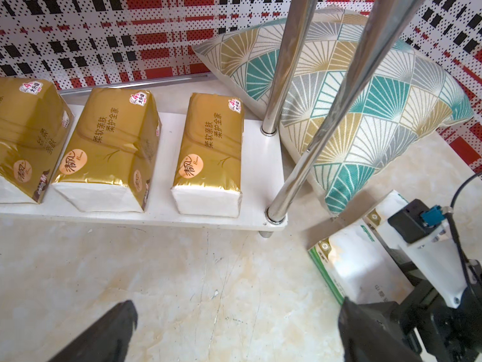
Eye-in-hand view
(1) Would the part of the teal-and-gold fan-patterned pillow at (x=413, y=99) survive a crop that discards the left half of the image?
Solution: yes
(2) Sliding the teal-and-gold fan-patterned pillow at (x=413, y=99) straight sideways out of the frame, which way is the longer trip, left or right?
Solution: left
